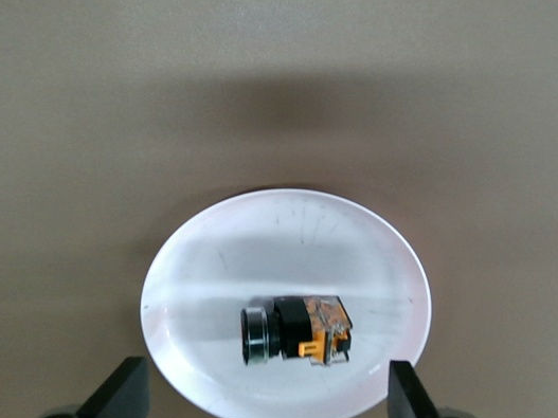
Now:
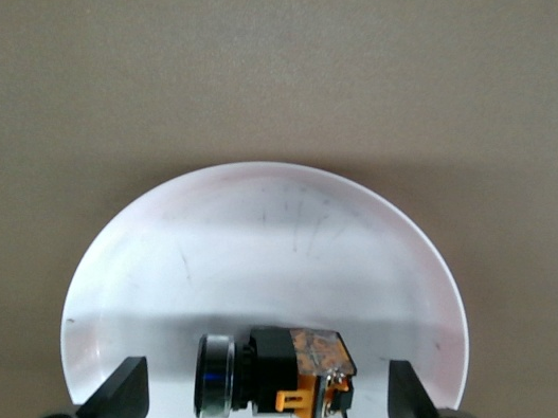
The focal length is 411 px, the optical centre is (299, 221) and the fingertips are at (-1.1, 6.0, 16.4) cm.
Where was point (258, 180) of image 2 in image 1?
[271, 197]
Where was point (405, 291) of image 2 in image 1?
[384, 265]
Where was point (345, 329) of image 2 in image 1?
[343, 293]
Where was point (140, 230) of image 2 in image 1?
[187, 239]
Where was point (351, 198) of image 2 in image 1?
[341, 204]
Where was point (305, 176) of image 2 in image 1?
[306, 194]
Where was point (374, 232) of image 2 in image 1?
[360, 225]
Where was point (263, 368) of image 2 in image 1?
[288, 330]
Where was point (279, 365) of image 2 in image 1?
[298, 327]
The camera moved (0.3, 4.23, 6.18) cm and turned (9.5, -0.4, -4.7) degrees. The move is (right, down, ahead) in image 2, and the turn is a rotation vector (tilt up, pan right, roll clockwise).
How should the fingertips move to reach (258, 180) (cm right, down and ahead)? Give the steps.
Match in image 1: (271, 197)
Lens distortion: small
Without the rotation = (271, 197) rotated by (-9.5, 0.4, 4.7) degrees = (273, 263)
Parallax in y = 263 - 180 = 83 px
Pixels from centre = 263 - 221 = 42 px
Depth = (focal length * move down - pixels from centre * move ahead) / parallax = (411 * 4.23 - 42 * 6.18) / 83 = (1738.53 - 259.56) / 83 = 1478.97 / 83 = 17.8 cm
Right of the camera = (x - centre x) * depth / focal length = (258 - 299) * 17.8 / 411 = -1.8 cm
Down from the camera = (y - centre y) * depth / focal length = (180 - 221) * 17.8 / 411 = -1.8 cm
From the fingertips = (right, down, depth) - fingertips = (-1.8, -1.8, 17.8) - (-1.1, 6.0, 16.4) = (-0.7, -7.8, 1.4) cm
Would the fingertips close on that exact spot? no
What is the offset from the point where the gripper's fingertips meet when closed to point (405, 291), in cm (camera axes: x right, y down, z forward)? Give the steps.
Match in image 1: (384, 265)
Lens distortion: small
Without the rotation = (384, 265) rotated by (-9.5, 0.4, 4.7) degrees = (383, 343)
Parallax in y = 343 - 291 = 52 px
Pixels from centre = 343 - 221 = 122 px
Depth = (focal length * move down - pixels from centre * move ahead) / parallax = (411 * 4.23 - 122 * 6.18) / 52 = (1738.53 - 753.96) / 52 = 984.57 / 52 = 18.9 cm
Right of the camera = (x - centre x) * depth / focal length = (405 - 299) * 18.9 / 411 = 4.9 cm
Down from the camera = (y - centre y) * depth / focal length = (291 - 221) * 18.9 / 411 = 3.2 cm
From the fingertips = (right, down, depth) - fingertips = (4.9, 3.2, 18.9) - (-1.1, 6.0, 16.4) = (6.0, -2.8, 2.5) cm
Would the fingertips close on that exact spot? no
